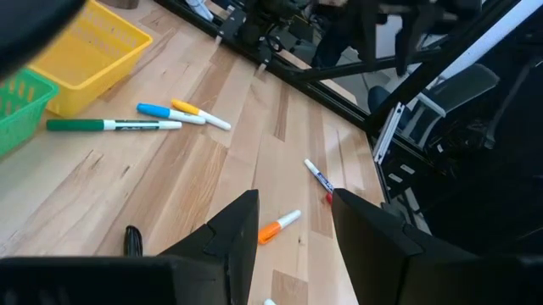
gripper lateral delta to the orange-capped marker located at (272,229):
left: 1.2 centimeters
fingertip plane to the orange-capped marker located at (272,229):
17.6 centimeters
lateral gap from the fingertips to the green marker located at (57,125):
left: 21.9 centimeters
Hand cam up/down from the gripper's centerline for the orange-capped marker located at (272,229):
down
